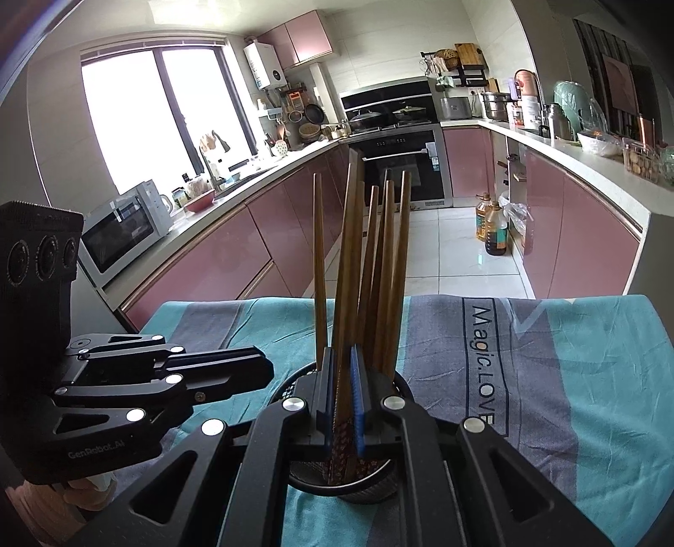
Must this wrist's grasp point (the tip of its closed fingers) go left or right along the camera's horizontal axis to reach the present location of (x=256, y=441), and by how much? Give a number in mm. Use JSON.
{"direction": "left", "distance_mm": 24}

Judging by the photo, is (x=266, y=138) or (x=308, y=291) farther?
(x=266, y=138)

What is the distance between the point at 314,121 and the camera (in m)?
2.254

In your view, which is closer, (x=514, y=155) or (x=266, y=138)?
(x=514, y=155)

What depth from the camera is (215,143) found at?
1208 millimetres

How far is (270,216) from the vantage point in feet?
4.044

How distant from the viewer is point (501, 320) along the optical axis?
9.33 inches

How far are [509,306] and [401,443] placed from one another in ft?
0.819

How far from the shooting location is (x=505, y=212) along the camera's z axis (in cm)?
127.0

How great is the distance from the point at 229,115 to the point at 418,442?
2.464 metres

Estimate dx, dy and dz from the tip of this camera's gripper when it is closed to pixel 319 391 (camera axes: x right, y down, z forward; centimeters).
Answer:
(-0.8, -0.1, -4.3)

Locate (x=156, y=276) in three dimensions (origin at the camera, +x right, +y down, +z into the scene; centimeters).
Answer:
(-58.0, -4.9, 67.2)

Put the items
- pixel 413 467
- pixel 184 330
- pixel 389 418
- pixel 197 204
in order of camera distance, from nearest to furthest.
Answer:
pixel 413 467 → pixel 389 418 → pixel 184 330 → pixel 197 204

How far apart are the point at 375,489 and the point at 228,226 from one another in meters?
1.045

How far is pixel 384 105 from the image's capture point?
6.201ft

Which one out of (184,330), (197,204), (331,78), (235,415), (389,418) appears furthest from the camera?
(331,78)

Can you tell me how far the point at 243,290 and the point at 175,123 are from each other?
53.63 inches

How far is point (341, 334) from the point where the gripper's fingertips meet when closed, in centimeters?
1.5

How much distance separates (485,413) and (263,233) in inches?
46.52

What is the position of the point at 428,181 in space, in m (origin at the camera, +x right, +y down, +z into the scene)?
(0.767, -0.942, 1.990)

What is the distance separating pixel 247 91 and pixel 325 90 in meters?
0.825

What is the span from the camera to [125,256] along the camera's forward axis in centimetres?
69.9

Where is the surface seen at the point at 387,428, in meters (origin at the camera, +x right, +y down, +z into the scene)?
(0.015, 0.043, 0.072)

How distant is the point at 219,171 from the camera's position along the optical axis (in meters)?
1.450

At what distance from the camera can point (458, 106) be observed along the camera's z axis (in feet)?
5.091

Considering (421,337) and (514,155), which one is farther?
(514,155)

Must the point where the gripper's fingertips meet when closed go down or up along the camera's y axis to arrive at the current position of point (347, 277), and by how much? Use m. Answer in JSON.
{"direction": "up", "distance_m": 0.044}
